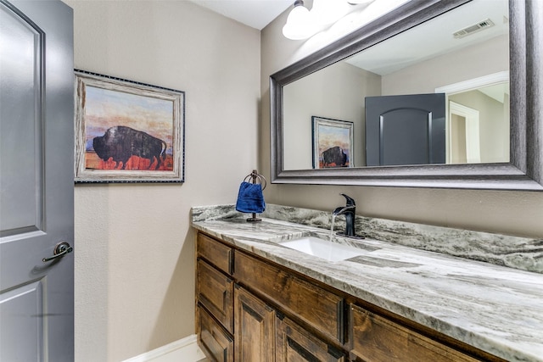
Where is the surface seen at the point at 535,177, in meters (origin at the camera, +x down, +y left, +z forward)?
(-0.01, -0.84, 0.82)

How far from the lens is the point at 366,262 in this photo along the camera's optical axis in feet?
3.04

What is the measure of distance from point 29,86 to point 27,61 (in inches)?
4.0

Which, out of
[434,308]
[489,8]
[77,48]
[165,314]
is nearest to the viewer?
[434,308]

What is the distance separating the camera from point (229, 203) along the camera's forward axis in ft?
6.41

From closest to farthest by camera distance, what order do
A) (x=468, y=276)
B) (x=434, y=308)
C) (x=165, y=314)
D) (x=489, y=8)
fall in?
(x=434, y=308), (x=468, y=276), (x=489, y=8), (x=165, y=314)

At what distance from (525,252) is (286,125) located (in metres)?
1.39

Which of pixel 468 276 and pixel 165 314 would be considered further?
pixel 165 314

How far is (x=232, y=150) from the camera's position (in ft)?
6.47

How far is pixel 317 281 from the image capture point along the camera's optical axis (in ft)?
2.81

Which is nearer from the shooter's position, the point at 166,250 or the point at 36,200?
the point at 36,200

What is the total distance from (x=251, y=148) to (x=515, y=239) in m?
1.62

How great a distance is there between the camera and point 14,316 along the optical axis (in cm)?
100

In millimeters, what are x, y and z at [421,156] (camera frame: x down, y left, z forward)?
(-106, -648, 1115)

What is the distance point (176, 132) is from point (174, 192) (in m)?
0.40

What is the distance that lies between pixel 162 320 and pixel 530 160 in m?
2.01

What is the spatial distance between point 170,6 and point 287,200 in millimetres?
1517

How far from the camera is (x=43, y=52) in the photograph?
1.09 metres

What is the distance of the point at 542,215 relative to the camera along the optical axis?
84 centimetres

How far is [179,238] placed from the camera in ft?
5.70

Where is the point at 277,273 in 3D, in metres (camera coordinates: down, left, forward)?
(0.36, -0.02, 1.01)

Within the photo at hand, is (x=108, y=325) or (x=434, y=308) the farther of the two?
(x=108, y=325)

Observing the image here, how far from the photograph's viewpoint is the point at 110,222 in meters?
1.49
